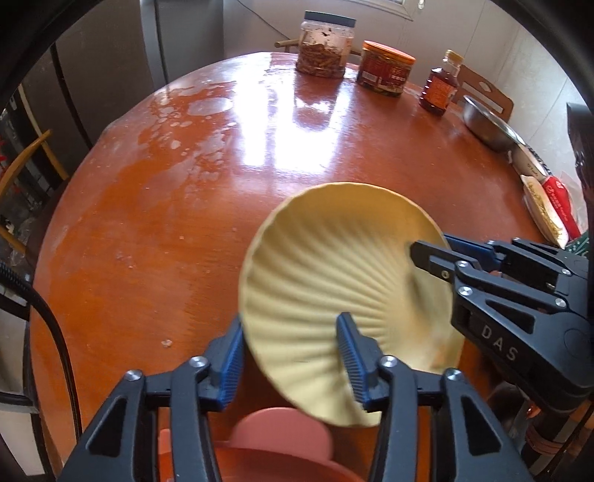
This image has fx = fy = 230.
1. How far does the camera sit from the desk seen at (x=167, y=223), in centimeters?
Its depth is about 15.4 cm.
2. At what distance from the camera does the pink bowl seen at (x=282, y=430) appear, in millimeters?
It's 83 mm away.
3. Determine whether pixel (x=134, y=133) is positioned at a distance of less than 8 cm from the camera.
no
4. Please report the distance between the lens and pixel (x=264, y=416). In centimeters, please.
I'd estimate 8.6 cm.
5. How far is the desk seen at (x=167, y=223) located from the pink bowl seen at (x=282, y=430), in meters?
Best guess: 0.158 m.
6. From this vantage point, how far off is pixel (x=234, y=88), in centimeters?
The camera is 26.7 cm from pixel (x=234, y=88).
